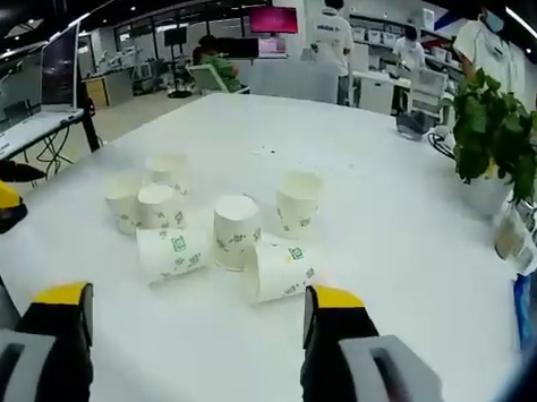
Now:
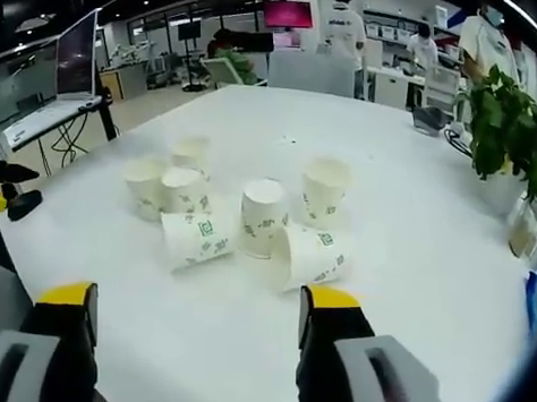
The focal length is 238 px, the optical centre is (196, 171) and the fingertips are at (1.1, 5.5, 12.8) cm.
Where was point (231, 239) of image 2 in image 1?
[204, 254]
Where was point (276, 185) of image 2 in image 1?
[249, 200]
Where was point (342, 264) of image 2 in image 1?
[313, 276]
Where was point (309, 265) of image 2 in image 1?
[279, 279]
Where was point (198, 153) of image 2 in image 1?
[175, 168]
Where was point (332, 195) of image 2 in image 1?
[305, 208]
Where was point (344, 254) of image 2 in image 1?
[314, 267]
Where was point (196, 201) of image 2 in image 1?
[171, 217]
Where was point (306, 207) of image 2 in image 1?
[280, 220]
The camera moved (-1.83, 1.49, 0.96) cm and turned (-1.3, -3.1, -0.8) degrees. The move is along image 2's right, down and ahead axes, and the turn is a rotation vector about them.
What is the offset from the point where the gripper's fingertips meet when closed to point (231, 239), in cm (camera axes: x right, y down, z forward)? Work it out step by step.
Same point in image 1: (204, 254)
Lens distortion: too large to triangulate
Estimated depth: about 27.6 cm
Right of the camera: about 4.2 cm
Down from the camera: about 8.3 cm
From the fingertips = (right, down, depth) - fingertips = (4.2, 8.3, 27.6) - (1.1, 5.5, 12.8) = (3.1, 2.8, 14.8) cm
If I closed now, would that point be between the fingertips? no
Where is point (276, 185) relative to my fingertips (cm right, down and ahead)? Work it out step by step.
Same point in image 1: (249, 200)
Lens distortion: too large to triangulate
Estimated depth: about 28.1 cm
Right of the camera: about 9.8 cm
Down from the camera: about 1.7 cm
From the fingertips = (right, down, depth) - fingertips = (9.8, 1.7, 28.1) - (1.1, 5.5, 12.8) = (8.7, -3.8, 15.3) cm
If I closed now, would that point be between the fingertips? no
